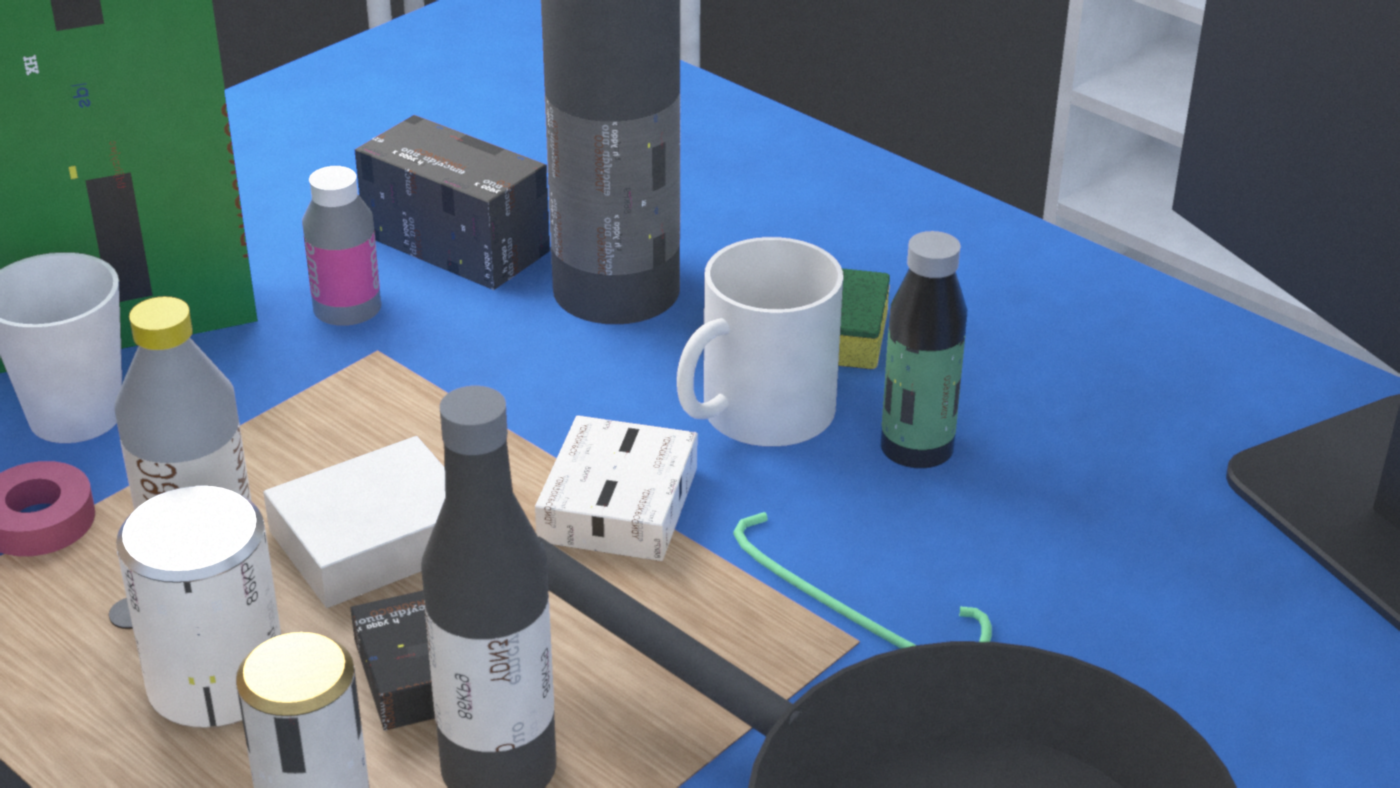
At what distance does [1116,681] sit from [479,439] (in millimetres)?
363

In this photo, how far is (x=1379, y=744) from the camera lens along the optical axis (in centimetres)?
109.3

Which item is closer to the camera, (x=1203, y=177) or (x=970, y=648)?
(x=970, y=648)

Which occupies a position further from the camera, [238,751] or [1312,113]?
[1312,113]

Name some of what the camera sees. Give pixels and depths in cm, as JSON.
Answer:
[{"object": "cup", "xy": [65, 354], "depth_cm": 124.6}]

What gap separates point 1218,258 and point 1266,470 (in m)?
1.147

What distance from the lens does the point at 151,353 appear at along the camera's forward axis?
1.080 m

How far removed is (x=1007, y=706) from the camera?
3.571 feet

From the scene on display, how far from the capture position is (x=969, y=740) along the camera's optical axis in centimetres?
108.8

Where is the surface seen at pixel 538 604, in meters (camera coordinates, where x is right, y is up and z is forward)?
(-0.077, -0.100, 0.991)

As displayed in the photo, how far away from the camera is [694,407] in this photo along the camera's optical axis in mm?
1266

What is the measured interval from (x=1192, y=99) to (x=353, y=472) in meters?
0.574

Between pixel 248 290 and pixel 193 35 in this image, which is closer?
pixel 193 35

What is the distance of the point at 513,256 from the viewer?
1440 millimetres

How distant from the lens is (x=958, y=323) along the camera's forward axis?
1.223 metres

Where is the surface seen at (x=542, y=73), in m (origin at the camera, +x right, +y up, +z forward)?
(-0.128, 0.261, 1.694)

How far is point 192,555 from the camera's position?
1.039 meters

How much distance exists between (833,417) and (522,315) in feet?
0.770
